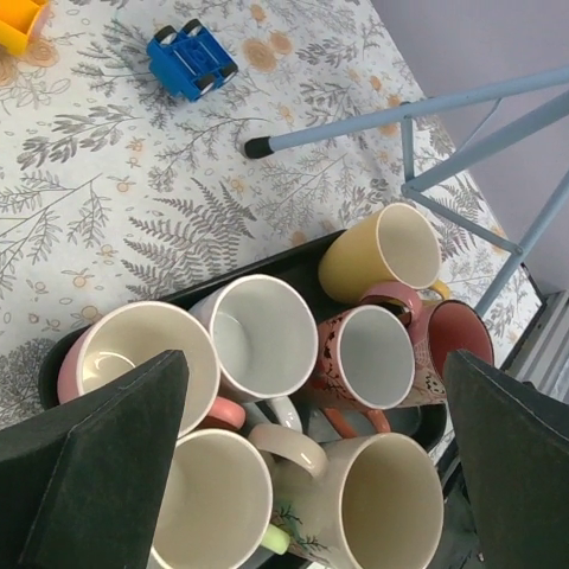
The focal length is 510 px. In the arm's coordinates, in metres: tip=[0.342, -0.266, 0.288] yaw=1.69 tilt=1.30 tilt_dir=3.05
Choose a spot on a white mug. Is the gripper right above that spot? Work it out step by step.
White mug: pixel (255, 314)
Spot straight below the gripper: (89, 424)
Gap right in the image ≈ 0.106 m
Gap up in the image ≈ 0.091 m
Image right, in the arm's axes = (cos(yaw), sin(yaw)) = (cos(1.69), sin(1.69)) = (-0.119, 0.993)
Image up, in the arm's axes = (-sin(yaw), cos(yaw)) = (-0.993, -0.119)
Move = gap right * image right + gap up * image up = 0.106 * (-0.119, 0.993) + 0.091 * (-0.993, -0.119) = (-0.103, 0.094) m
New position = tip + move = (0.342, -0.266) + (-0.103, 0.094) = (0.239, -0.172) m
Distance to move = sqrt((-0.103)^2 + 0.094^2) = 0.139 m
Lined up (within 0.02 m)? 0.139 >= 0.02, so no
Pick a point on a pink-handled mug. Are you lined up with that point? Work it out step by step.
Pink-handled mug: pixel (443, 323)
Spot straight below the gripper: (89, 424)
Gap right in the image ≈ 0.254 m
Gap up in the image ≈ 0.094 m
Image right, in the arm's axes = (cos(yaw), sin(yaw)) = (cos(1.69), sin(1.69)) = (-0.119, 0.993)
Image up, in the arm's axes = (-sin(yaw), cos(yaw)) = (-0.993, -0.119)
Move = gap right * image right + gap up * image up = 0.254 * (-0.119, 0.993) + 0.094 * (-0.993, -0.119) = (-0.124, 0.241) m
New position = tip + move = (0.342, -0.266) + (-0.124, 0.241) = (0.218, -0.025) m
Distance to move = sqrt((-0.124)^2 + 0.241^2) = 0.271 m
Lined up (within 0.02 m)? 0.271 >= 0.02, so no
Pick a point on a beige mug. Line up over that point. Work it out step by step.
Beige mug: pixel (356, 512)
Spot straight below the gripper: (89, 424)
Gap right in the image ≈ 0.176 m
Gap up in the image ≈ -0.058 m
Image right, in the arm's axes = (cos(yaw), sin(yaw)) = (cos(1.69), sin(1.69)) = (-0.119, 0.993)
Image up, in the arm's axes = (-sin(yaw), cos(yaw)) = (-0.993, -0.119)
Move = gap right * image right + gap up * image up = 0.176 * (-0.119, 0.993) + (-0.058) * (-0.993, -0.119) = (0.037, 0.182) m
New position = tip + move = (0.342, -0.266) + (0.037, 0.182) = (0.379, -0.084) m
Distance to move = sqrt(0.037^2 + 0.182^2) = 0.186 m
Lined up already (within 0.02 m)? 0.186 >= 0.02, so no
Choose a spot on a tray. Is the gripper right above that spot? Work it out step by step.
Tray: pixel (419, 421)
Spot straight below the gripper: (89, 424)
Gap right in the image ≈ 0.329 m
Gap up in the image ≈ 0.023 m
Image right, in the arm's axes = (cos(yaw), sin(yaw)) = (cos(1.69), sin(1.69)) = (-0.119, 0.993)
Image up, in the arm's axes = (-sin(yaw), cos(yaw)) = (-0.993, -0.119)
Move = gap right * image right + gap up * image up = 0.329 * (-0.119, 0.993) + 0.023 * (-0.993, -0.119) = (-0.062, 0.324) m
New position = tip + move = (0.342, -0.266) + (-0.062, 0.324) = (0.280, 0.058) m
Distance to move = sqrt((-0.062)^2 + 0.324^2) = 0.330 m
Lined up (within 0.02 m)? 0.330 >= 0.02, so no
